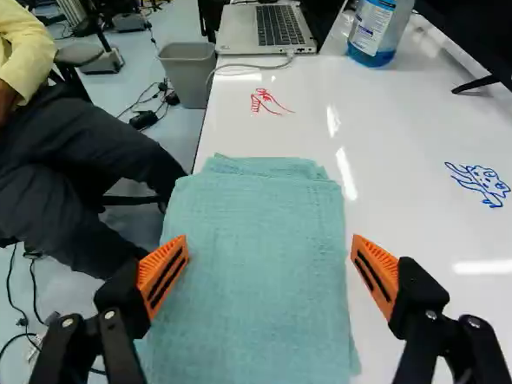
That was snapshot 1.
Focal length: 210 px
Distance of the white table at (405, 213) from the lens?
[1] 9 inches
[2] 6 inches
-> [1] 9 inches
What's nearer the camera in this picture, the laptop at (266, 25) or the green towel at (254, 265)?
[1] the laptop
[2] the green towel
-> [2] the green towel
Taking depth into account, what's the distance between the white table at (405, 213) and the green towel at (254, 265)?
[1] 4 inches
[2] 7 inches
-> [2] 7 inches
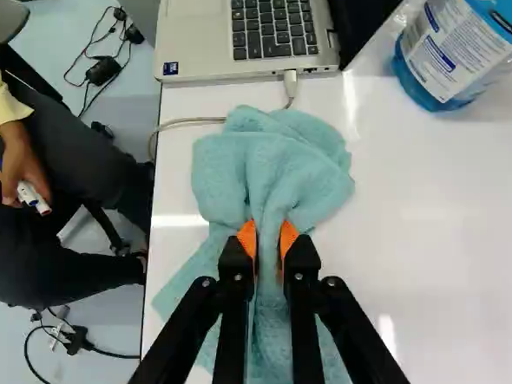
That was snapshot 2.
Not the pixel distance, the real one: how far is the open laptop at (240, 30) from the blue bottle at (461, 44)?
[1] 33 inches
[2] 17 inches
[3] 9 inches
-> [3] 9 inches
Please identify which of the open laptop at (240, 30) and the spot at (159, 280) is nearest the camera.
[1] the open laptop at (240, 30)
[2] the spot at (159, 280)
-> [2] the spot at (159, 280)
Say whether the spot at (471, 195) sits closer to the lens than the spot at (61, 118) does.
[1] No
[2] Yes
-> [2] Yes
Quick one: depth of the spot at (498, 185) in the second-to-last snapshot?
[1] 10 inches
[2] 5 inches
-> [1] 10 inches
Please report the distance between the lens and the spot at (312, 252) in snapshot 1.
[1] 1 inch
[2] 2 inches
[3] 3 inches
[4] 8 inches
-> [4] 8 inches
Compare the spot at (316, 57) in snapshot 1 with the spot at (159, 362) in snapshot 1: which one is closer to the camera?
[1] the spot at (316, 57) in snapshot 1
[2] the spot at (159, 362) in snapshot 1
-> [2] the spot at (159, 362) in snapshot 1
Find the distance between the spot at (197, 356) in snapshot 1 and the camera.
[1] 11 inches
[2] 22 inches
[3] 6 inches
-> [3] 6 inches
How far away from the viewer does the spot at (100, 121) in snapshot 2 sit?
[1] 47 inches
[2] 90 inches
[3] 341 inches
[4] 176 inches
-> [1] 47 inches
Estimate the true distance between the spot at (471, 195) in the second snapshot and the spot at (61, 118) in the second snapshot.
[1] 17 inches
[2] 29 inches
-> [2] 29 inches
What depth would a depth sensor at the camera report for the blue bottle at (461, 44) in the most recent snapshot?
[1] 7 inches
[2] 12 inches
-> [1] 7 inches
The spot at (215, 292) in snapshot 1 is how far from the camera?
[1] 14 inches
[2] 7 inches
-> [2] 7 inches
